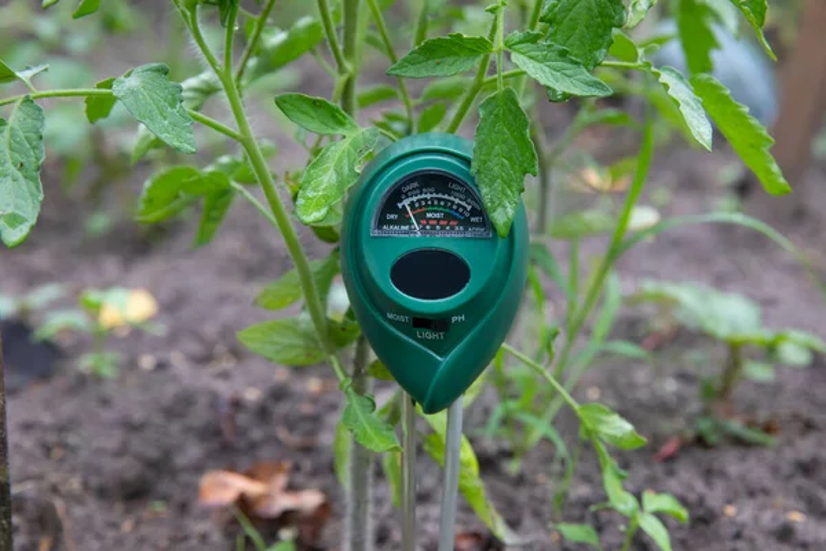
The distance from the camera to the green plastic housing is 43.8 cm.
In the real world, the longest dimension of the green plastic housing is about 9.1 cm.
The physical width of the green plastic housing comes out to 6.1 cm.
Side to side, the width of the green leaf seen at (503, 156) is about 2.0 cm.
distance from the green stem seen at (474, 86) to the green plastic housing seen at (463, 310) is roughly 8.1 cm
